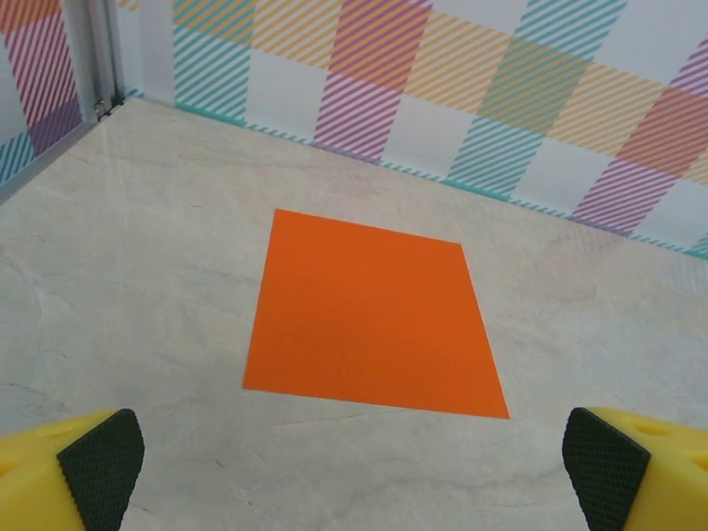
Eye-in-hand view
Operator: Give the 3D distance separating the sheet near (372, 315) and the spot at (553, 42). Give it in centimetres. Reply in plain English.
Robot: Approximately 33.7cm.
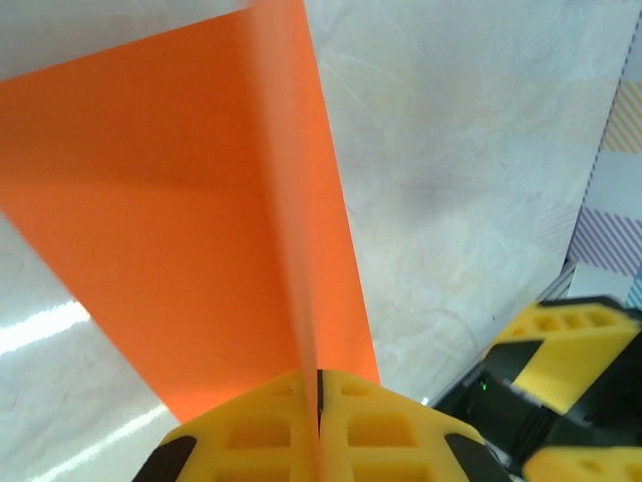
Operator: Give the 3D distance separating the spot at (30, 179) and the spot at (624, 345). Give it in centimetres. Reply in plain English.
Robot: Approximately 23.0cm.
